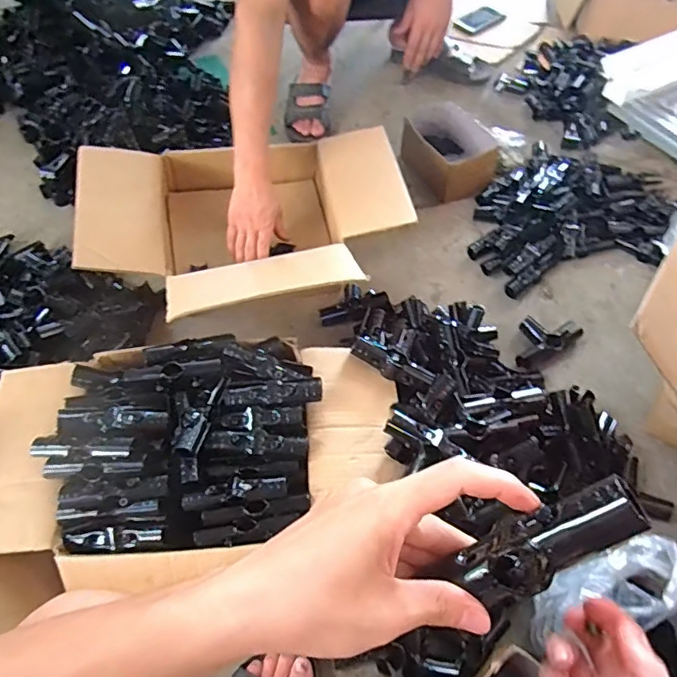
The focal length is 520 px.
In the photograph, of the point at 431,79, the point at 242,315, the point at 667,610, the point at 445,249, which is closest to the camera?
the point at 667,610

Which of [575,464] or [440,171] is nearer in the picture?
[575,464]

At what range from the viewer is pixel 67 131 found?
3.896 ft

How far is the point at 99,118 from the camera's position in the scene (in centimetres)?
112.4

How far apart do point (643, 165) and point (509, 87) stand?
0.411 m

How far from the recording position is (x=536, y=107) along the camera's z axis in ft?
4.475

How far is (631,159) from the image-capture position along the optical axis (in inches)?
48.99

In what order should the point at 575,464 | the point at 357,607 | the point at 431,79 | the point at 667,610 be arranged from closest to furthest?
the point at 357,607 < the point at 667,610 < the point at 575,464 < the point at 431,79

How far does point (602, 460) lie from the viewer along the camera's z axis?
789 mm

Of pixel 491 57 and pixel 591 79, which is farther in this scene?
pixel 491 57

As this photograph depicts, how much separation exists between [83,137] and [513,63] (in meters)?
1.153

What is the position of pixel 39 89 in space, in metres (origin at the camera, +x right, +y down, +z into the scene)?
(-0.732, -0.608, 1.301)

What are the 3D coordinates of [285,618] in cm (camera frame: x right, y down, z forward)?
(-2.5, 13.1, 24.0)

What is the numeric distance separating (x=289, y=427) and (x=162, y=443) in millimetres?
166

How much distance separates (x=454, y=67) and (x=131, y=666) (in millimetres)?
1550

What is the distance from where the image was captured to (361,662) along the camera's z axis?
0.666 m

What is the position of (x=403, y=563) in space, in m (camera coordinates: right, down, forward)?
(0.039, 0.134, 0.307)

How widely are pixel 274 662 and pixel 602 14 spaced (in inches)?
70.26

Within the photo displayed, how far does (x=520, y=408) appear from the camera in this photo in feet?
2.483

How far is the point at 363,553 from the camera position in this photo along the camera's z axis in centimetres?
25.3

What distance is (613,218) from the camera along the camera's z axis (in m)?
1.094

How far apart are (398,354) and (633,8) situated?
137.5cm

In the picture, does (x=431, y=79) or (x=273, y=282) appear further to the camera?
(x=431, y=79)
